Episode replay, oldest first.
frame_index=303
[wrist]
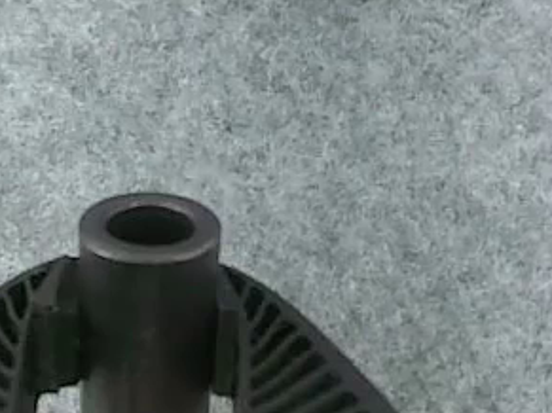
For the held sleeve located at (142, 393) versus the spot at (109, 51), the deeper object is the spot at (109, 51).
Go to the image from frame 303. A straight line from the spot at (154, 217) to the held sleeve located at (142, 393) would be 2.7 centimeters long.
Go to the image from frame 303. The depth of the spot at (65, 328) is 12.1 centimeters.
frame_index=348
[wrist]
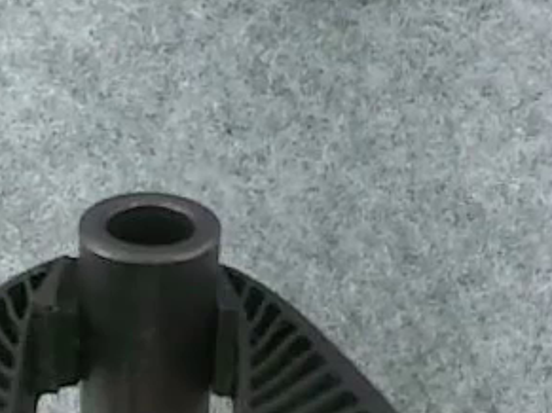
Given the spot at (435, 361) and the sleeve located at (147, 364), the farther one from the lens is the spot at (435, 361).
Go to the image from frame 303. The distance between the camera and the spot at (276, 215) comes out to 25.6 centimeters.
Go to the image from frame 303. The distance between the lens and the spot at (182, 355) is 12.4 centimeters.
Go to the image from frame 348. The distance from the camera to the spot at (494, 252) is 25.7 centimeters.
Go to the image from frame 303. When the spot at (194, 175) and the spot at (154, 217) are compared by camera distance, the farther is the spot at (194, 175).
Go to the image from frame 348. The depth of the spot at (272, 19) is 25.9 centimeters.
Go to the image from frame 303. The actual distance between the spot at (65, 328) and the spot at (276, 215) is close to 13.9 centimeters.
